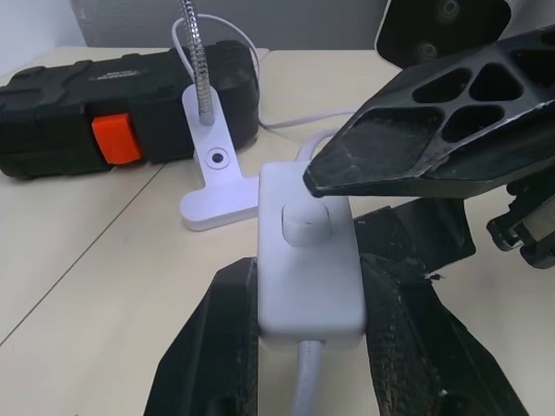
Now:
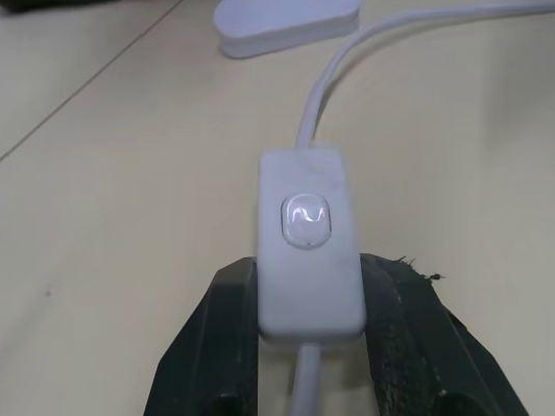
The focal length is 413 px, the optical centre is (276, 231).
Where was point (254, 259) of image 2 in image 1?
on the gripper
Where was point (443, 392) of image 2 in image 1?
on the gripper
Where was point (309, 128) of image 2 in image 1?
hidden
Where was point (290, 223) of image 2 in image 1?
moved
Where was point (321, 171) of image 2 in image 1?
hidden
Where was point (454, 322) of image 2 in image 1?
on the gripper
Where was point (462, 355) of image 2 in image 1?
on the gripper
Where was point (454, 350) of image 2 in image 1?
on the gripper
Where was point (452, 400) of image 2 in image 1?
on the gripper
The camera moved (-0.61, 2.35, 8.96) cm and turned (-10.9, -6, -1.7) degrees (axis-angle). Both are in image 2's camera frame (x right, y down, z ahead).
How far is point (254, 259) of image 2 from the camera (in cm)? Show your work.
Same point in image 1: it moves with the camera, so can't triangulate
Depth ≈ 9.2 cm
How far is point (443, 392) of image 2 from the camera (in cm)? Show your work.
Same point in image 1: it moves with the camera, so can't triangulate
Depth ≈ 5.9 cm
